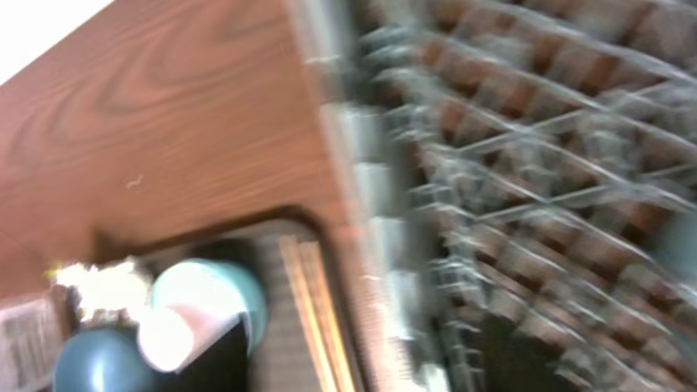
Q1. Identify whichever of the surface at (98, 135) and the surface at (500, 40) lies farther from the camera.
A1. The surface at (98, 135), by depth.

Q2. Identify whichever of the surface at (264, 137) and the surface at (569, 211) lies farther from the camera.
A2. The surface at (264, 137), by depth.

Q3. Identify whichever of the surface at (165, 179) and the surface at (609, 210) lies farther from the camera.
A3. The surface at (165, 179), by depth.

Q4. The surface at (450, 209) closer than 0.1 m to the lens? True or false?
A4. False.

